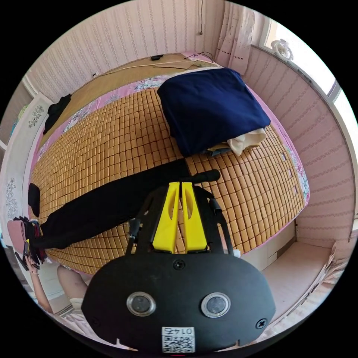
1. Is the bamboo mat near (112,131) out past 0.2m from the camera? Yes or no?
Yes.
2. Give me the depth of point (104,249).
Roughly 0.228m.
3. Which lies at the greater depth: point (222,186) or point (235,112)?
Point (222,186).
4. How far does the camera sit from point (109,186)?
Roughly 0.270m.
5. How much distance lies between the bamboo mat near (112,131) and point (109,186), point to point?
Roughly 0.217m.
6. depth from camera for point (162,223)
Roughly 0.072m.
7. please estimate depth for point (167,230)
Roughly 0.067m.
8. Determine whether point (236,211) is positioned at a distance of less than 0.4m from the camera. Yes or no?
Yes.
